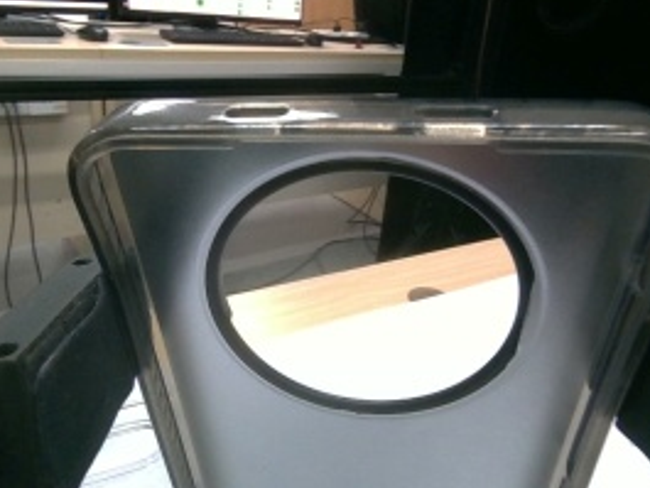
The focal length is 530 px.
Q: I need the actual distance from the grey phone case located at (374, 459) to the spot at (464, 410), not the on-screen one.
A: About 1.7 centimeters.
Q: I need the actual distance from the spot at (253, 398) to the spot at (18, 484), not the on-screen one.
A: About 3.4 centimeters.
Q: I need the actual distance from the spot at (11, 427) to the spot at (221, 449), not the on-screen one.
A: About 3.6 centimeters.
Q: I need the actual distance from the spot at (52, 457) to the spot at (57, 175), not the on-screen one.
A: About 140.2 centimeters.
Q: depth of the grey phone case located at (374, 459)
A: 8.8 centimeters, roughly.
